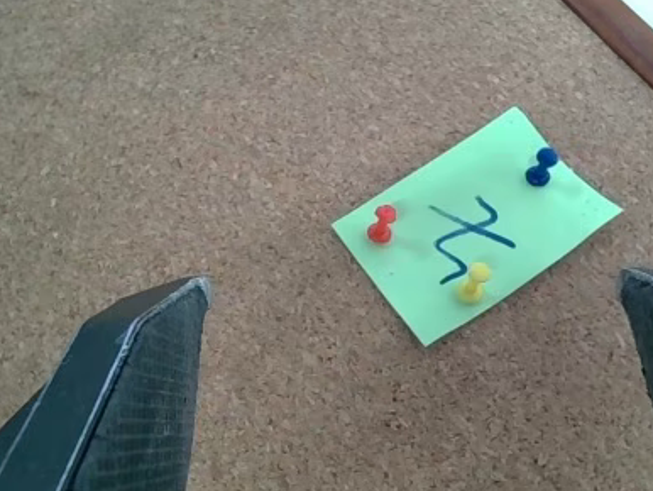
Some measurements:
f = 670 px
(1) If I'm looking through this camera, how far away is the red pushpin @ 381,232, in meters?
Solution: 0.204m from the camera.
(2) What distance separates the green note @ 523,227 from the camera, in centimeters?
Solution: 20.8cm.
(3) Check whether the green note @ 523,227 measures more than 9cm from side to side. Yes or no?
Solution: No
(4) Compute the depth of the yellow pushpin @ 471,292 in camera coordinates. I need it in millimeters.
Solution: Maybe 199mm.
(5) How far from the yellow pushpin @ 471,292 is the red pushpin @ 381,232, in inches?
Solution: The distance is about 1.3in.
